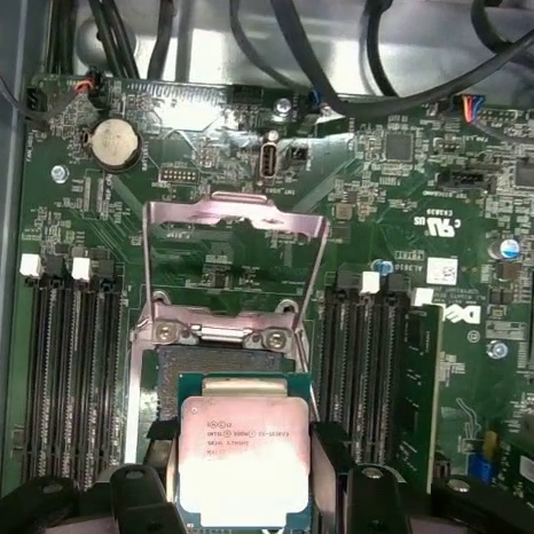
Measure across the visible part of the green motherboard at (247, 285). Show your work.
Real span: about 22.6 cm
Opposite edges: (16, 285), (532, 285)
Span in the image = 532 - 16 = 516 px
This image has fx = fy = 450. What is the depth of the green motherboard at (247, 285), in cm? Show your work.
Distance from the camera = focal length * real span / span in the image = 450 * 22.6 / 516 = 19.7 cm
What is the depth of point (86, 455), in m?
0.20
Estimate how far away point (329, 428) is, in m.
0.14
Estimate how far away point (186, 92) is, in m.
0.20
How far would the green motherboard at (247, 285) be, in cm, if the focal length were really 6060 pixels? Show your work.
Distance from the camera = focal length * real span / span in the image = 6060 * 22.6 / 516 = 265.4 cm
